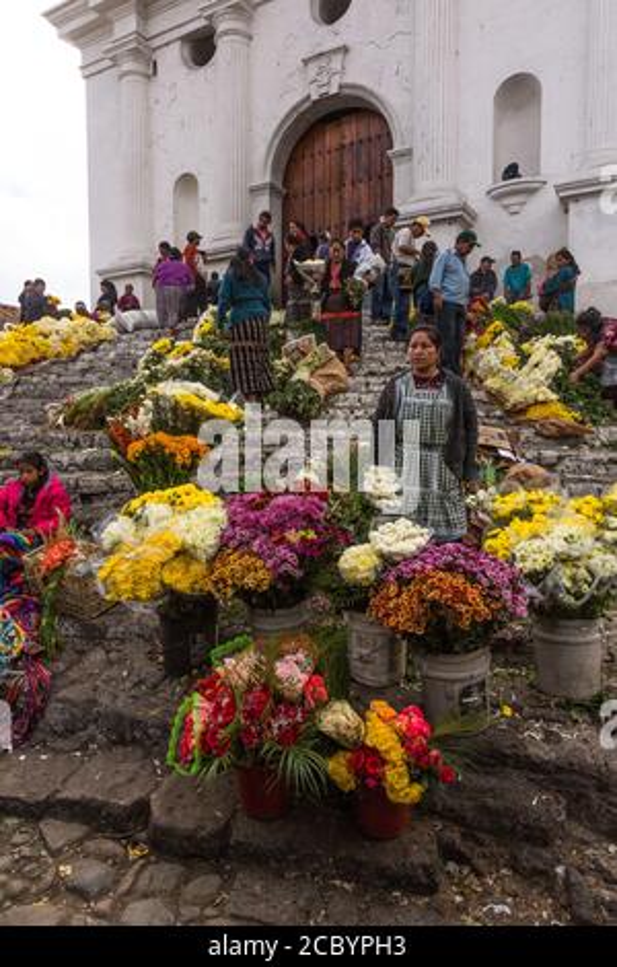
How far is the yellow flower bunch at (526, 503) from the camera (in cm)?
364.7
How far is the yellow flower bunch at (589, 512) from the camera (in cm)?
338.3
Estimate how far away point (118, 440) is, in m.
5.758
